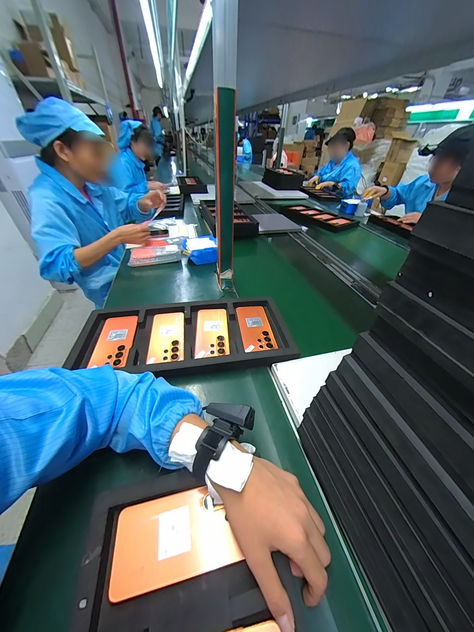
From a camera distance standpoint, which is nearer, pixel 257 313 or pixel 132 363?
pixel 132 363

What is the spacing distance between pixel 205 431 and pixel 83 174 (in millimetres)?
1053

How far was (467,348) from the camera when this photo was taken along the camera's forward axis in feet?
0.463

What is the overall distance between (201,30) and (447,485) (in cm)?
139.4

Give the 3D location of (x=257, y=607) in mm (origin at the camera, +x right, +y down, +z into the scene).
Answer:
(20, 290, 217)

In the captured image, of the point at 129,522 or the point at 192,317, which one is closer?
the point at 129,522

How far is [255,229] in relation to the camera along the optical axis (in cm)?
105.7

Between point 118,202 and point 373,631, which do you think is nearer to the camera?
point 373,631

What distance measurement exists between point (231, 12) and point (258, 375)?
2.195 feet

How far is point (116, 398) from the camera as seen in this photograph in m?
0.323

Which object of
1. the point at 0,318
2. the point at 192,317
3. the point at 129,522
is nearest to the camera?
the point at 129,522

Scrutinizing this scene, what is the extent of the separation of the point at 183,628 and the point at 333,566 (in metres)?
0.171

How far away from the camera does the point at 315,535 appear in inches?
9.39

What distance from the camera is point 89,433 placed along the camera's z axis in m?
0.285

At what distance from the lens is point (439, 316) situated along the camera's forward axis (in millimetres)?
155

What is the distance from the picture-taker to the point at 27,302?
1.400 meters

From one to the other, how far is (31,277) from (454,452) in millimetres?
1971

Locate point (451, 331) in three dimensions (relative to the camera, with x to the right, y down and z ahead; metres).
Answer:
(0.146, 0.011, 0.148)

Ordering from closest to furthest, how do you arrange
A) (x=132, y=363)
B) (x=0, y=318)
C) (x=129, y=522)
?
1. (x=129, y=522)
2. (x=132, y=363)
3. (x=0, y=318)

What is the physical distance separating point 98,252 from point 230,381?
0.674m

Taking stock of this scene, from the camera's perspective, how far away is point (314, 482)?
315 millimetres

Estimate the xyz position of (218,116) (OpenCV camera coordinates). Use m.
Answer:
(-0.039, -0.416, 0.454)

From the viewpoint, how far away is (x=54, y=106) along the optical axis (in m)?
0.680
